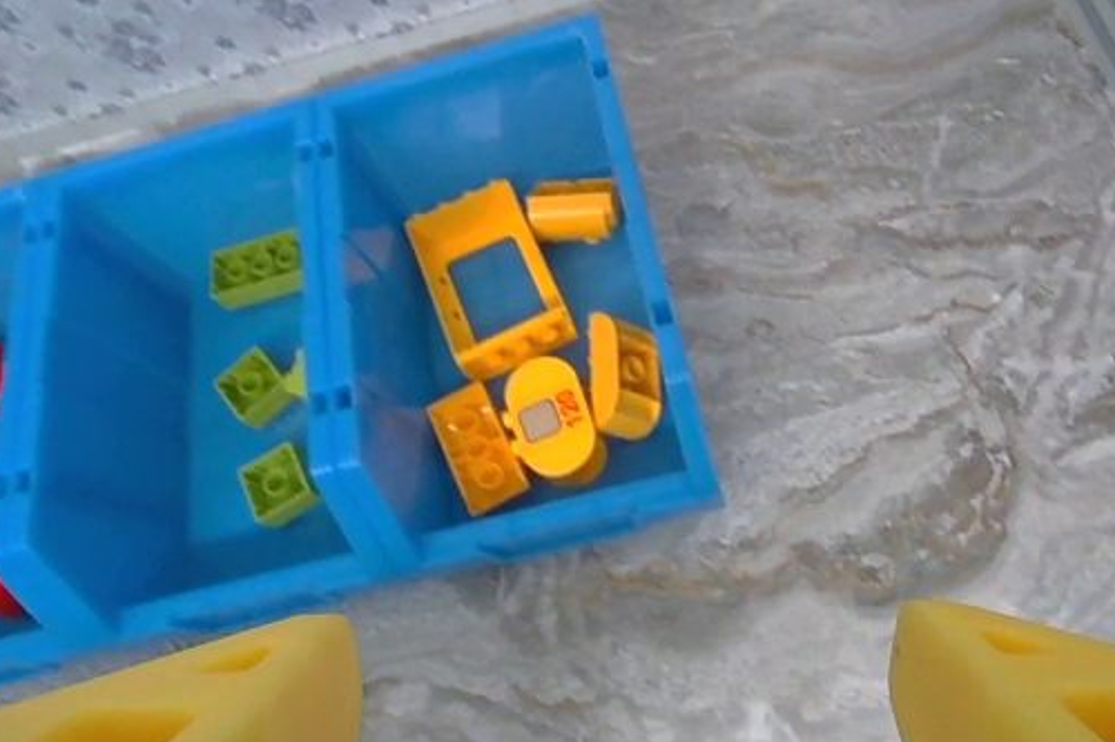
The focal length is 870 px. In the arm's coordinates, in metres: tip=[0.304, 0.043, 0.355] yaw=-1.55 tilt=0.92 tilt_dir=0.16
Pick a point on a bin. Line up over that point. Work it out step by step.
Bin: at (547, 533)
Going straight down, the gripper lands at: (761, 729)
Error right in the image ~ -0.086 m
Error up in the image ~ 0.083 m
Image right, in the arm's axes = (cos(yaw), sin(yaw)) = (cos(-1.55), sin(-1.55)) = (0.021, -1.000)
Image up, in the arm's axes = (-sin(yaw), cos(yaw)) = (1.000, 0.021)
Move = error right * image right + error up * image up = -0.086 * (0.021, -1.000) + 0.083 * (1.000, 0.021) = (0.081, 0.088) m
Goal = tip + move = (0.304, 0.043) + (0.081, 0.088) = (0.385, 0.131) m
Distance to move = sqrt(0.081**2 + 0.088**2) = 0.120 m
Lined up before moving (within 0.02 m)? 0.120 >= 0.02, so no
